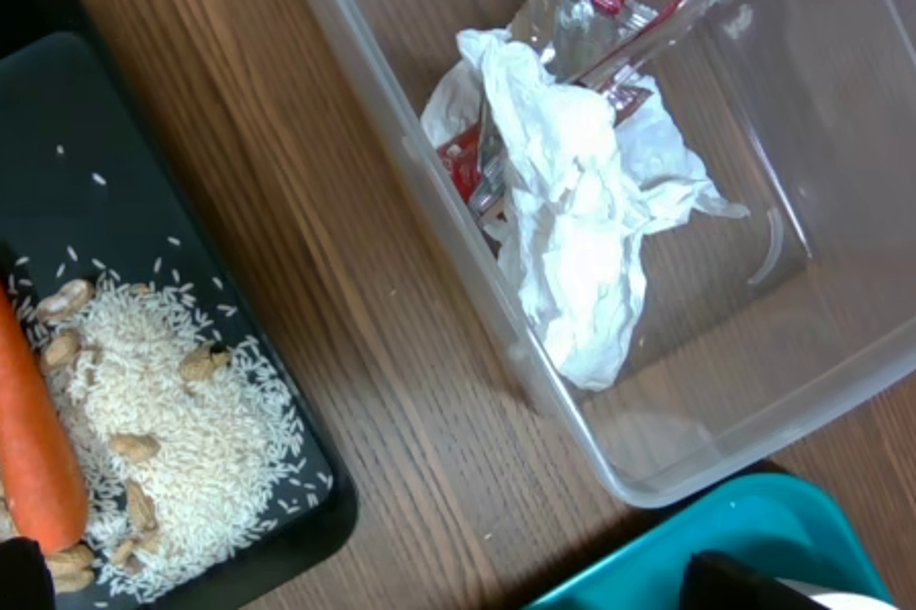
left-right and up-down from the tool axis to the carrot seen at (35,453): 14 cm to the left, 9 cm down.
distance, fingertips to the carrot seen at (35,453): 23 cm.
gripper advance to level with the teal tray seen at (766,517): 19 cm.
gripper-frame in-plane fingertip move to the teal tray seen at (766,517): 20 cm to the right, 15 cm down.
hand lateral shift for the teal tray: 20 cm to the right.
